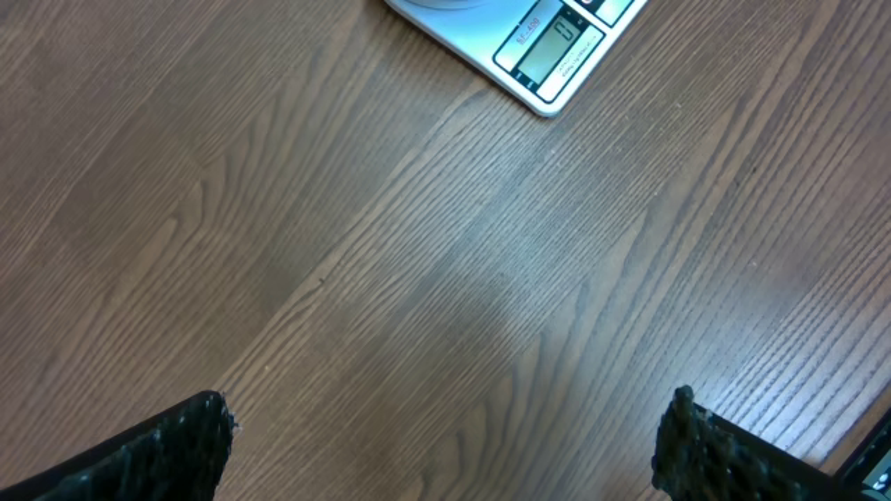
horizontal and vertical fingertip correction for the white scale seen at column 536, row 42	2.5 in to the right, then 2.6 in up
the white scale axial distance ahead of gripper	11.6 in
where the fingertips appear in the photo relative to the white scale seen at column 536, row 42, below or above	below
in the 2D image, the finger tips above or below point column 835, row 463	above
